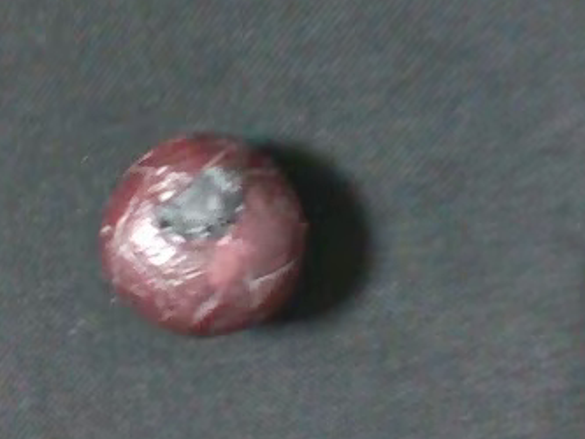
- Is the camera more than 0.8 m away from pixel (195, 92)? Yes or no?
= No
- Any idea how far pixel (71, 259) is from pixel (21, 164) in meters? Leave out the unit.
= 0.035
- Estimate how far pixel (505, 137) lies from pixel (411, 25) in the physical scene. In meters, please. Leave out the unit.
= 0.045
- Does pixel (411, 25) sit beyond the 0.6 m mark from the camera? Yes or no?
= No
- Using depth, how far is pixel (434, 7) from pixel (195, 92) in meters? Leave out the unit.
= 0.079
